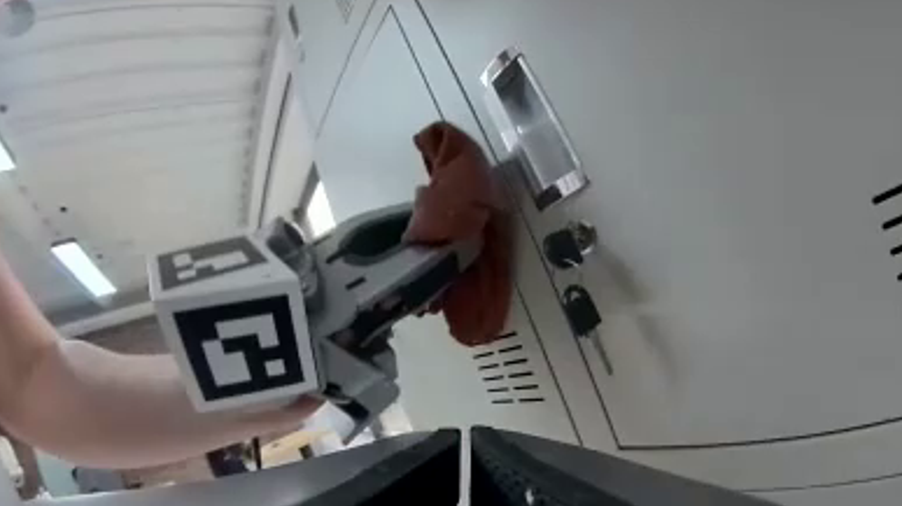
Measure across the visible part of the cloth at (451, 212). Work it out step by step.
Physical span ≈ 15.1 cm
Opposite edges: (421, 131), (497, 336)
Span in pixels = √((497 - 421)² + (336 - 131)²) = 219 px
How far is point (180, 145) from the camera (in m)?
1.923
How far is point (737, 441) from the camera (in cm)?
14.5
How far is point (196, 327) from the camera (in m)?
0.129
